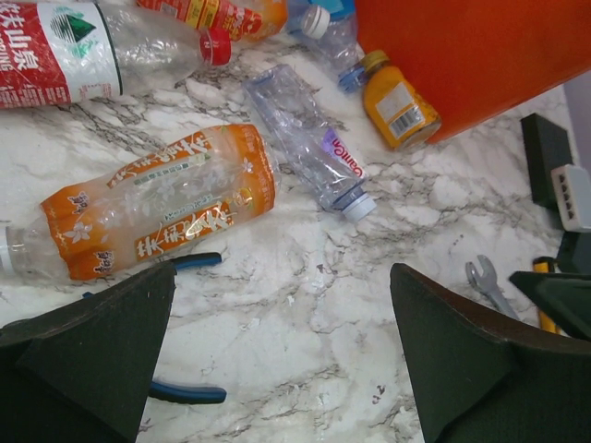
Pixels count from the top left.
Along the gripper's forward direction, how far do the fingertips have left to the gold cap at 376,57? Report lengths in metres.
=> 0.346 m
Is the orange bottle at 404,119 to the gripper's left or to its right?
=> Right
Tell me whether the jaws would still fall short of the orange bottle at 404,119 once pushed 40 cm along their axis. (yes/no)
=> No
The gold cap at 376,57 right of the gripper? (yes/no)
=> Yes
